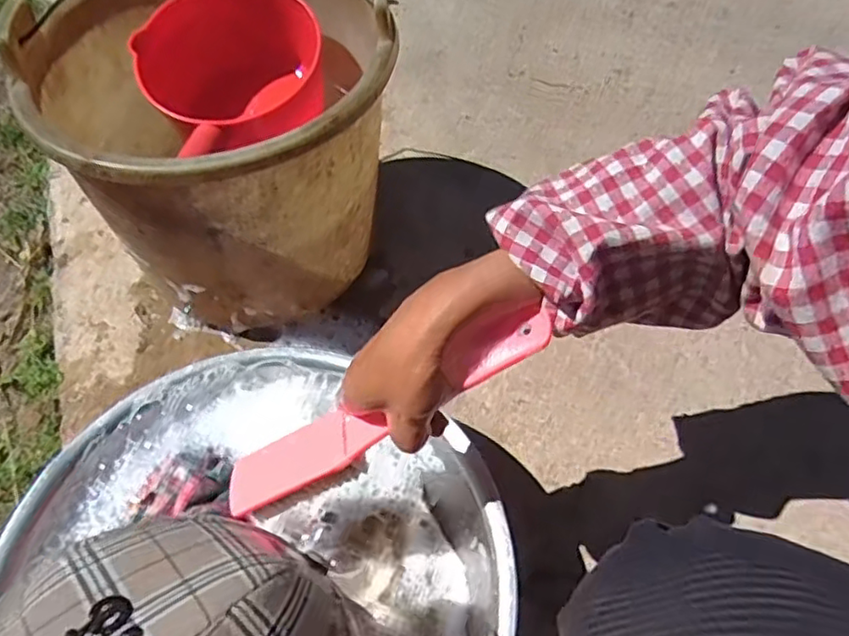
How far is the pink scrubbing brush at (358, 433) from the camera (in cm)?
40.5
